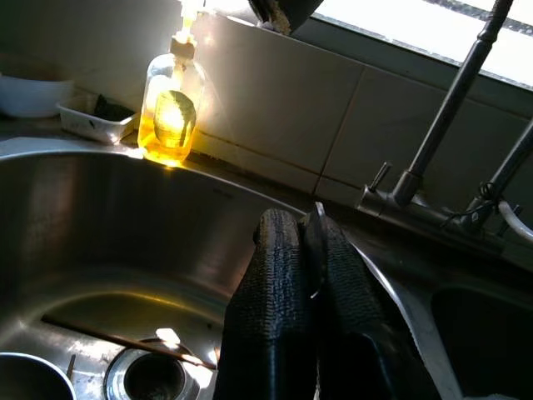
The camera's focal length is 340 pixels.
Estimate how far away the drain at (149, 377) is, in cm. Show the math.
Real span ~ 7.1 cm
Edges: (124, 377), (184, 377)
Span in pixels = 184 - 124 = 60 px
Distance = focal length * real span / span in pixels = 340 * 7.1 / 60 = 40.2 cm
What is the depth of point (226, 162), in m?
0.512
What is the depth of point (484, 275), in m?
0.452
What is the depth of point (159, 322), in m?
0.479
